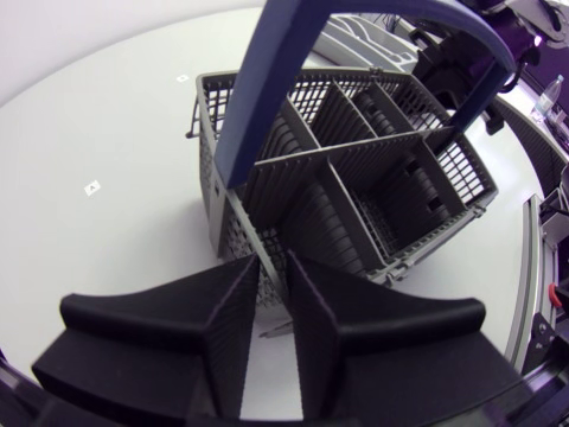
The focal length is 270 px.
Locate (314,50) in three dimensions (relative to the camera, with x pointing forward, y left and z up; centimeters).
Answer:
(49.4, -6.8, 34.5)

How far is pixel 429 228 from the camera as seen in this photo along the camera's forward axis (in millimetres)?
230

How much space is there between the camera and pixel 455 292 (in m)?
0.258

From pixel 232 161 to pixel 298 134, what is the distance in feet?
0.274

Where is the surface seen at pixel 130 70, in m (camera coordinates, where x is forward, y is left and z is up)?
(0.364, 0.268, 0.246)

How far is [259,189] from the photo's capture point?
0.171 m

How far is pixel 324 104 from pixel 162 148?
0.624 feet

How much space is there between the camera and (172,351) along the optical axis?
1.53 inches

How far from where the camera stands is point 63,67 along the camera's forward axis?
1.178 feet

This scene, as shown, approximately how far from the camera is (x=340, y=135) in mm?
224

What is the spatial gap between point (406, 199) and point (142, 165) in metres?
0.282

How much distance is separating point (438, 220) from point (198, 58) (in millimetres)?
455

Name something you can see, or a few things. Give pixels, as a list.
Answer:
- wall (261, 242)

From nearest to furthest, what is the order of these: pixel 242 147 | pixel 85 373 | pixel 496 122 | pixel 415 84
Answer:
1. pixel 85 373
2. pixel 242 147
3. pixel 496 122
4. pixel 415 84

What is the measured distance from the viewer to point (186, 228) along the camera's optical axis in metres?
0.242

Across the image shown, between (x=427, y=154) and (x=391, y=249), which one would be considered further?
(x=391, y=249)

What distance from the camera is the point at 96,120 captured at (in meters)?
0.291

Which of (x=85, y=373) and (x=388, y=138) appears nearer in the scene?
(x=85, y=373)
